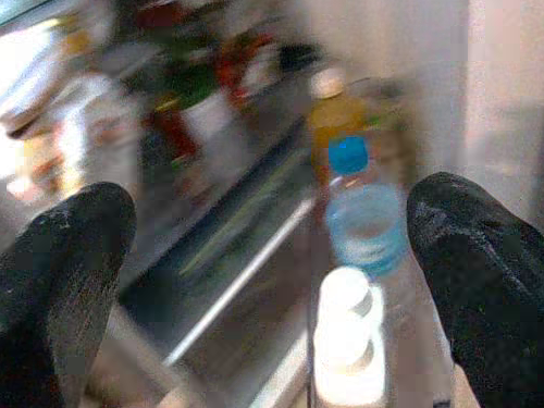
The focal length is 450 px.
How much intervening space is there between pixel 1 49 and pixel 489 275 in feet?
1.682

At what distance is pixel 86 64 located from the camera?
541 mm

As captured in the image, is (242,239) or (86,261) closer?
(86,261)

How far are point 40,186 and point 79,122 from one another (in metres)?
0.119

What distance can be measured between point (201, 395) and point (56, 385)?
551 mm

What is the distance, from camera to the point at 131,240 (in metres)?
0.102

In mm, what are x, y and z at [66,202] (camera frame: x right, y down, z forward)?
(-38, 0, 79)

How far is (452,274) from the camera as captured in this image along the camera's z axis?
83 mm

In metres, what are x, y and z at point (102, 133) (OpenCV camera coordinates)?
(-0.192, -0.080, 0.484)

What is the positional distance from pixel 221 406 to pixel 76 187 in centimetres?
36.4

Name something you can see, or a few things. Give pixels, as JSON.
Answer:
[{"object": "orange-drink bottle", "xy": [333, 118]}, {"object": "blue-capped water bottle", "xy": [362, 217]}]

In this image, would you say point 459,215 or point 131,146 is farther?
point 131,146

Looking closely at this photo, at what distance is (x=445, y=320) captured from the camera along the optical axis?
87 mm

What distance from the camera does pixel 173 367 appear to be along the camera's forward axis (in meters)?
0.517

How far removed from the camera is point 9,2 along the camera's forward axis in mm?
444

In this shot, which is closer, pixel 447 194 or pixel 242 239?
pixel 447 194

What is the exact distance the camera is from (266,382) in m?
0.718

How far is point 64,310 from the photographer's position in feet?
0.211
